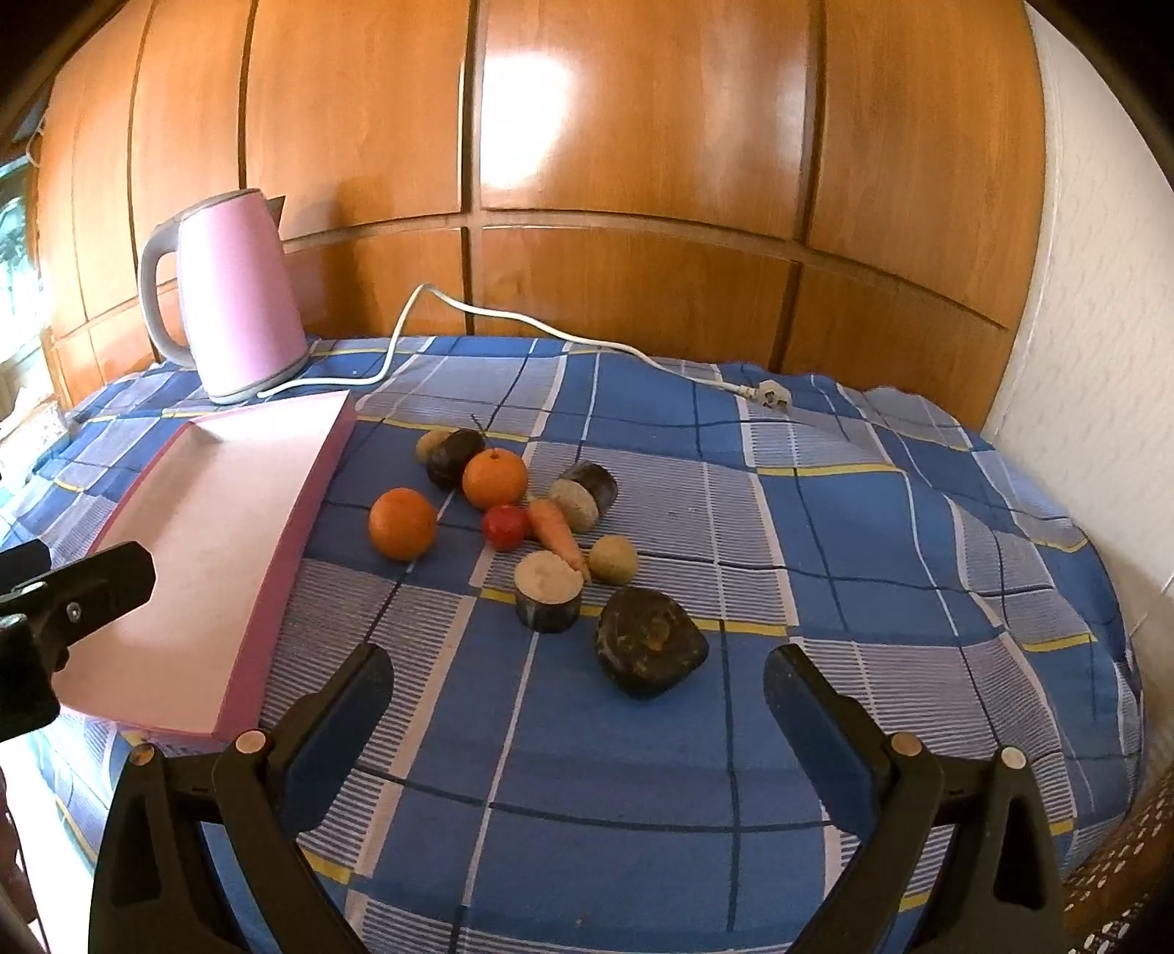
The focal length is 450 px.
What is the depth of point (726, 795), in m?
0.145
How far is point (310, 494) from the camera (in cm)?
24.2
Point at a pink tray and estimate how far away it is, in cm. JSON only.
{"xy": [221, 508], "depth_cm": 25.3}
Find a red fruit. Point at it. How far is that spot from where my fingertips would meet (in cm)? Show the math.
Where the fingertips would meet: at (581, 636), depth: about 12.9 cm
Red fruit: at (503, 525), depth: about 24.5 cm
Forward = object depth - fingertip depth = 24.5 - 12.9 = 11.6 cm
Right of the fingertips: about -4.1 cm
Down from the fingertips: about -3.0 cm
Distance = sqrt(forward^2 + right^2 + down^2) = sqrt(11.6^2 + (-4.1)^2 + (-3.0)^2) = 12.7 cm
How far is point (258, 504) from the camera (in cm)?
25.9
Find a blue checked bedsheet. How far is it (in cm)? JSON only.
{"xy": [519, 806], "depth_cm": 14.1}
